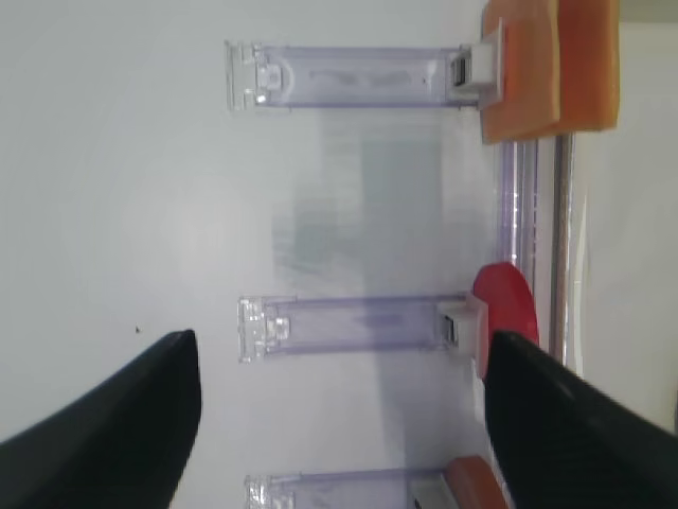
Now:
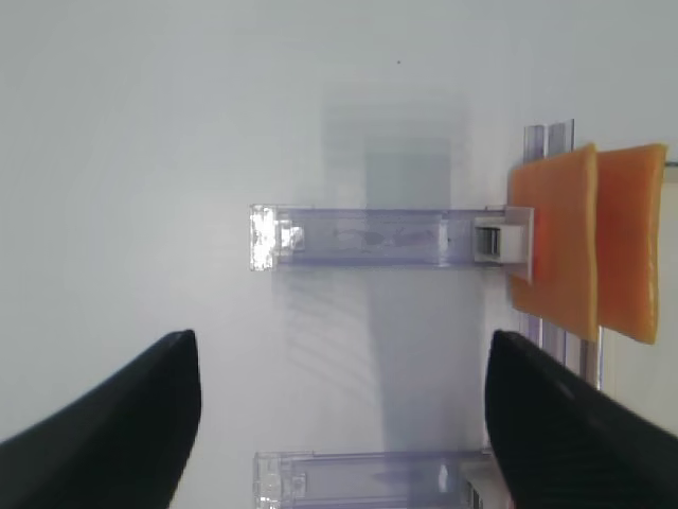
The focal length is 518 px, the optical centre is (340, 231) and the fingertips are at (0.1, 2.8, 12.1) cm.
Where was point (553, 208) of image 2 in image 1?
[520, 21]
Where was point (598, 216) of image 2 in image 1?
[560, 12]
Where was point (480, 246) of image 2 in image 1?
[454, 81]
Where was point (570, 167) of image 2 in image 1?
out of view
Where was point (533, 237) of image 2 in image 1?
[502, 55]
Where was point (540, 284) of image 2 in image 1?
[510, 101]
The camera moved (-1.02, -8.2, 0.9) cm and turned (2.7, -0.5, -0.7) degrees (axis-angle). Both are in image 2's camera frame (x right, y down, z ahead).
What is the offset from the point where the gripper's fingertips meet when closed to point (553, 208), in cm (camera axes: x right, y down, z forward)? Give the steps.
Match in image 1: (520, 21)
Lens distortion: small
With the camera's turn undone = (520, 21) rotated by (-2.7, 0.5, 0.7) degrees = (524, 51)
Parallax in y = 51 − 208 = -157 px
Pixels from centre = 51 − 231 = -180 px
Depth = (focal length × move down − pixels from centre × move ahead) ÷ parallax = (518 × (-8.2) − (-180) × 0.9) ÷ (-157) = (-4247.6 − (-162)) ÷ (-157) = -4085.6 ÷ (-157) = 26.0 cm
Right of the camera = (x − centre x) × depth ÷ focal length = (553 − 340) × 26.0 ÷ 518 = 10.7 cm
Down from the camera = (y − centre y) × depth ÷ focal length = (208 − 231) × 26.0 ÷ 518 = -1.2 cm
Offset = (right, down, depth) − fingertips = (10.7, -1.2, 26.0) − (0.1, 2.8, 12.1) = (10.6, -4.0, 13.9) cm
Is that point where the fingertips would close? no
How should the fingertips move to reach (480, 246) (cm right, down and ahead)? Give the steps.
Match in image 1: (454, 81)
Lens distortion: small
With the camera's turn undone = (454, 81) rotated by (-2.7, 0.5, 0.7) degrees = (459, 108)
Parallax in y = 108 − 246 = -138 px
Pixels from centre = 108 − 231 = -123 px
Depth = (focal length × move down − pixels from centre × move ahead) ÷ parallax = (518 × (-8.2) − (-123) × 0.9) ÷ (-138) = (-4247.6 − (-110.7)) ÷ (-138) = -4136.9 ÷ (-138) = 30.0 cm
Right of the camera = (x − centre x) × depth ÷ focal length = (480 − 340) × 30.0 ÷ 518 = 8.1 cm
Down from the camera = (y − centre y) × depth ÷ focal length = (246 − 231) × 30.0 ÷ 518 = 0.9 cm
Offset = (right, down, depth) − fingertips = (8.1, 0.9, 30.0) − (0.1, 2.8, 12.1) = (8.0, -1.9, 17.9) cm
Is that point where the fingertips would close? no
